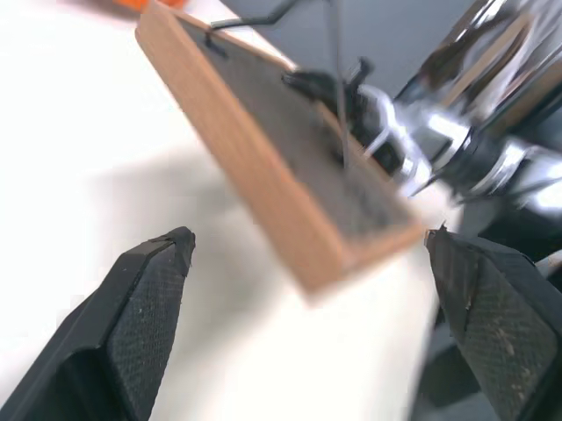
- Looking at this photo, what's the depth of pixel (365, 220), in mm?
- The depth is 160 mm.
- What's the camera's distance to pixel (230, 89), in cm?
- Depth: 14.6 cm.
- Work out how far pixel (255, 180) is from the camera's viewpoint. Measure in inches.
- Estimated at 5.4 in.
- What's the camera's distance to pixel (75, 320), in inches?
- I'd estimate 2.4 in.
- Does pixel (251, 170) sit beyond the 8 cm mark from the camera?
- Yes.
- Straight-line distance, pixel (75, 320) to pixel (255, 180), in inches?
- That's roughly 3.4 in.
